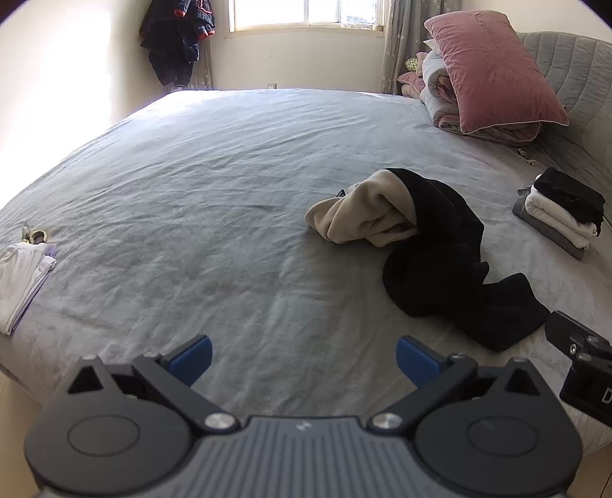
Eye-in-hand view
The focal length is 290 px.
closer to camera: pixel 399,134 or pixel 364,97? Pixel 399,134.
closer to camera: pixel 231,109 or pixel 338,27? Pixel 231,109.
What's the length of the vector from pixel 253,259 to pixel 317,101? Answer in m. 1.069 m.
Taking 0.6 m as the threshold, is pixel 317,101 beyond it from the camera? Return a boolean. True
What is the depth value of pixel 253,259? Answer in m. 0.380 m.
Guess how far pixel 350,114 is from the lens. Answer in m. 0.959 m.
